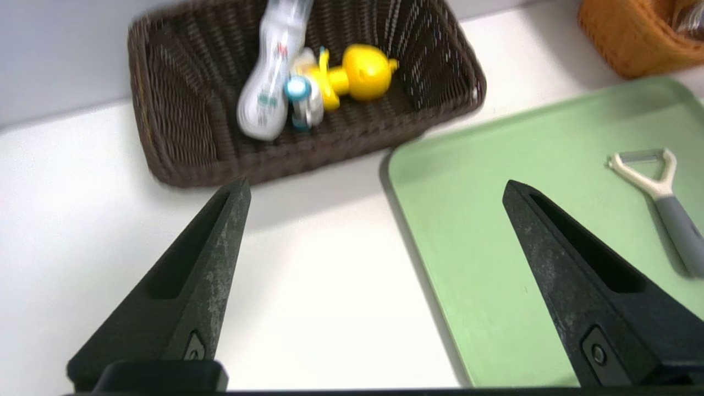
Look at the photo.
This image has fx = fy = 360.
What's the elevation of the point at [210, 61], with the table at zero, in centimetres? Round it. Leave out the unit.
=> 5
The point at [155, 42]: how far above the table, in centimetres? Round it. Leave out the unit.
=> 10
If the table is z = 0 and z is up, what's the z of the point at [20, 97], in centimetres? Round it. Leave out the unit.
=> 4
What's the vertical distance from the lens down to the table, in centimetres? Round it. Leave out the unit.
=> 35
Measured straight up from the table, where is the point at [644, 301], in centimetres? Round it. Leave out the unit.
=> 27
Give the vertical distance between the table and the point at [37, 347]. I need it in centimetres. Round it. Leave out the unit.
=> 0
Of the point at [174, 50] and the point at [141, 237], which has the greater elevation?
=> point at [174, 50]
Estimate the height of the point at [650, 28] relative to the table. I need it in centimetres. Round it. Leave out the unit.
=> 8
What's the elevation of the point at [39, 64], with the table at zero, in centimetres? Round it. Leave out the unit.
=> 7
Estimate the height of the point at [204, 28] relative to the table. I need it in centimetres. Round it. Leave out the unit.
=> 9
